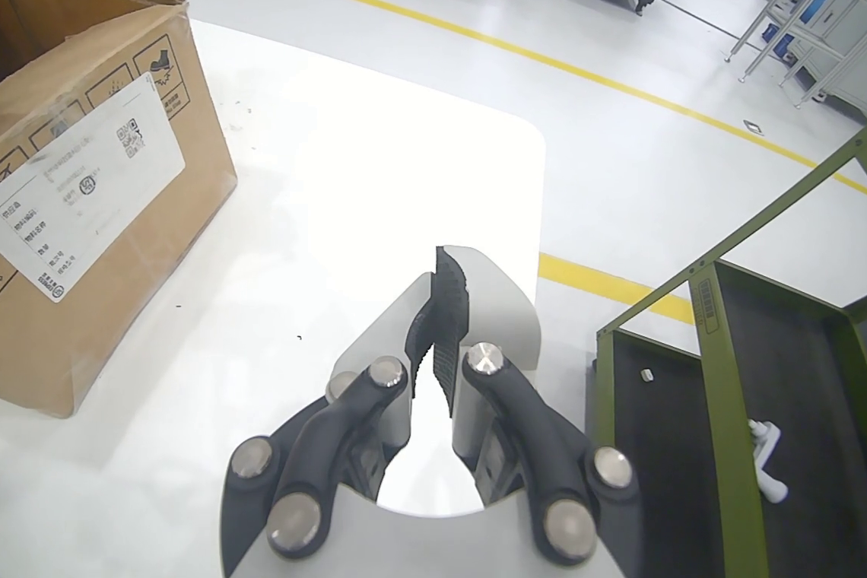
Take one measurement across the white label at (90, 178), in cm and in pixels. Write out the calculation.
Actual size ≈ 6.7 cm
Edge pixels: (51, 141), (133, 219)
Apparent size = sqrt((133 - 51)^2 + (219 - 141)^2) = 113 px
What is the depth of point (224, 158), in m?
0.321
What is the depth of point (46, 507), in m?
0.204
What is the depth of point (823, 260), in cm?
162.0
